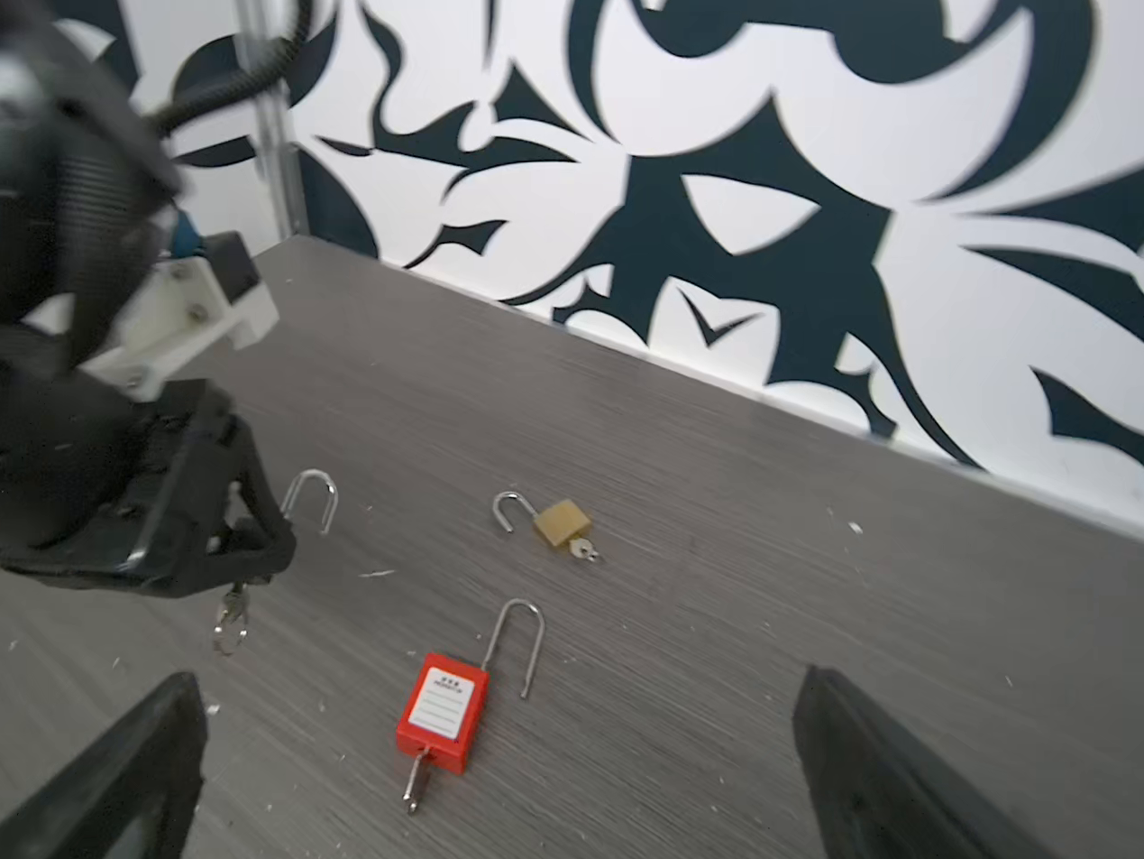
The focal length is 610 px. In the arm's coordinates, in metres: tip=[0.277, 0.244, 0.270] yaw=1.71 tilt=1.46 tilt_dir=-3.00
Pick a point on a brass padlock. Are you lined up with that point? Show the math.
Brass padlock: at (560, 522)
Going straight down, the gripper lands: below the picture
Offset right in the picture ≈ 0.041 m
Offset up in the picture ≈ 0.261 m
Picture right, in the arm's axes = (cos(yaw), sin(yaw)) = (cos(1.71), sin(1.71)) = (-0.139, 0.990)
Picture up, in the arm's axes = (-sin(yaw), cos(yaw)) = (-0.990, -0.139)
Move = offset right * picture right + offset up * picture up = 0.041 * (-0.139, 0.990) + 0.261 * (-0.990, -0.139) = (-0.264, 0.004) m
Target = tip + move = (0.277, 0.244) + (-0.264, 0.004) = (0.013, 0.248) m
Distance to move = sqrt((-0.264)^2 + 0.004^2) = 0.264 m
Lined up (within 0.02 m)? 0.264 >= 0.02, so no
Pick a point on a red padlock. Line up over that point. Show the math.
Red padlock: at (443, 714)
Going straight down, the gripper lands: below the picture
Offset right in the picture ≈ -0.035 m
Offset up in the picture ≈ 0.126 m
Picture right, in the arm's axes = (cos(yaw), sin(yaw)) = (cos(1.71), sin(1.71)) = (-0.139, 0.990)
Picture up, in the arm's axes = (-sin(yaw), cos(yaw)) = (-0.990, -0.139)
Move = offset right * picture right + offset up * picture up = -0.035 * (-0.139, 0.990) + 0.126 * (-0.990, -0.139) = (-0.120, -0.052) m
Target = tip + move = (0.277, 0.244) + (-0.120, -0.052) = (0.157, 0.192) m
Distance to move = sqrt((-0.120)^2 + (-0.052)^2) = 0.131 m
Lined up before moving (within 0.02 m)? 0.131 >= 0.02, so no
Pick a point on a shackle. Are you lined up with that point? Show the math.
Shackle: at (312, 497)
Going straight down, the gripper lands: below the picture
Offset right in the picture ≈ -0.150 m
Offset up in the picture ≈ 0.291 m
Picture right, in the arm's axes = (cos(yaw), sin(yaw)) = (cos(1.71), sin(1.71)) = (-0.139, 0.990)
Picture up, in the arm's axes = (-sin(yaw), cos(yaw)) = (-0.990, -0.139)
Move = offset right * picture right + offset up * picture up = -0.150 * (-0.139, 0.990) + 0.291 * (-0.990, -0.139) = (-0.267, -0.189) m
Target = tip + move = (0.277, 0.244) + (-0.267, -0.189) = (0.010, 0.055) m
Distance to move = sqrt((-0.267)^2 + (-0.189)^2) = 0.327 m
Lined up (within 0.02 m)? 0.327 >= 0.02, so no
